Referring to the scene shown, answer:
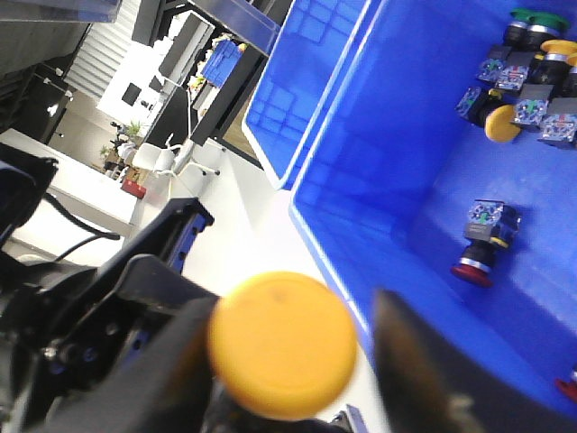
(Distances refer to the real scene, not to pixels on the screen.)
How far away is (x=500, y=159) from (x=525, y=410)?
44.7 centimetres

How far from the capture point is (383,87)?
1.601ft

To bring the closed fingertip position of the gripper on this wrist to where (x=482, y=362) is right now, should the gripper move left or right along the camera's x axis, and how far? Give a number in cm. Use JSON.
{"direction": "right", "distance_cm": 14.7}

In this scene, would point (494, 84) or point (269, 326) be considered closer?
point (269, 326)

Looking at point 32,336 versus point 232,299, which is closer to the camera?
point 232,299

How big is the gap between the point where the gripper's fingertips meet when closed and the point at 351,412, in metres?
0.45

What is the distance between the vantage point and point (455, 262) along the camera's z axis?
1.544 feet

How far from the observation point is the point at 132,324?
0.644ft

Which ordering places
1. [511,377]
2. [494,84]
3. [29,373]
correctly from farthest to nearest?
1. [494,84]
2. [511,377]
3. [29,373]

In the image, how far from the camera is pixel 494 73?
47.7 cm

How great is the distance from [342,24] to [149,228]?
793mm

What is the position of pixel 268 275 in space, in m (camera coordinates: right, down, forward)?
(-0.006, 0.017, 0.107)

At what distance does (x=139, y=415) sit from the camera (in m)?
0.07

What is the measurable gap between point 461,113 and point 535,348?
0.26m

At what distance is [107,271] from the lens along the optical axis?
7.72 inches

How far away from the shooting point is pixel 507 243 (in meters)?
0.41

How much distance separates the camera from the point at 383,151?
515 mm

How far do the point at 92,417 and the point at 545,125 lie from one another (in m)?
0.43

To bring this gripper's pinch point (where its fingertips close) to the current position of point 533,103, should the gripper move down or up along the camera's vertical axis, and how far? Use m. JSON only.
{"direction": "up", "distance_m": 0.129}

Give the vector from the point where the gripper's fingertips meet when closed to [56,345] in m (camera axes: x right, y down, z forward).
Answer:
(-0.092, 0.022, 0.055)

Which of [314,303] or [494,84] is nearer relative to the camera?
[314,303]

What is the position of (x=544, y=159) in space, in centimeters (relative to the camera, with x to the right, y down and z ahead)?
(23.6, -4.5, 41.5)

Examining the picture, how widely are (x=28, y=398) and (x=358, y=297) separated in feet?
0.79

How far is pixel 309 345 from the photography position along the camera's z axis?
0.10 meters

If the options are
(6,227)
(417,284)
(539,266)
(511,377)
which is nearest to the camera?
(6,227)

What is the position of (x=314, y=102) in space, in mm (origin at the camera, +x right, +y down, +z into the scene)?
(48, -227, 959)

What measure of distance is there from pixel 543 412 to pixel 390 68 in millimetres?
461
